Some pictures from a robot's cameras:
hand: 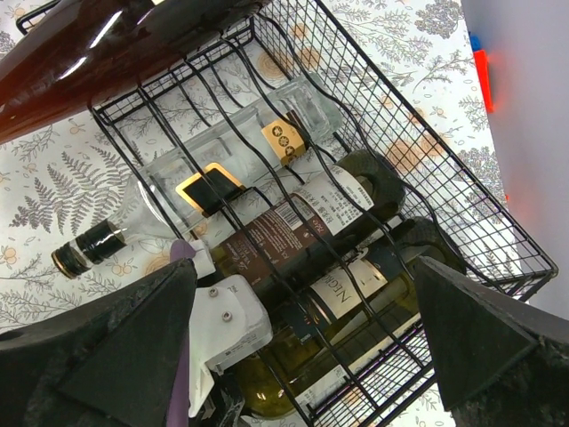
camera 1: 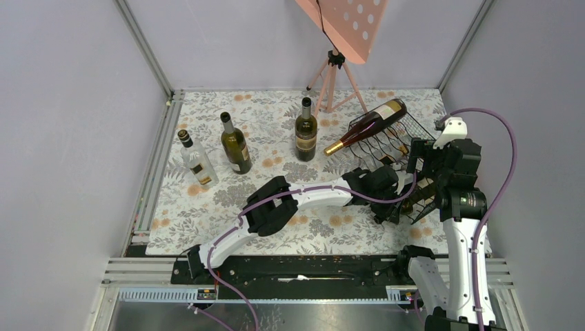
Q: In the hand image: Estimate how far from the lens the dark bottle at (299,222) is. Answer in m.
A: 0.314 m
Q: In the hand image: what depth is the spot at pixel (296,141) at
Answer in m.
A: 0.349 m
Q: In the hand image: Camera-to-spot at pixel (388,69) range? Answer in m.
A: 0.451 m
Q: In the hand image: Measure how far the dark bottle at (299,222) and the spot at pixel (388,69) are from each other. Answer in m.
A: 0.251 m
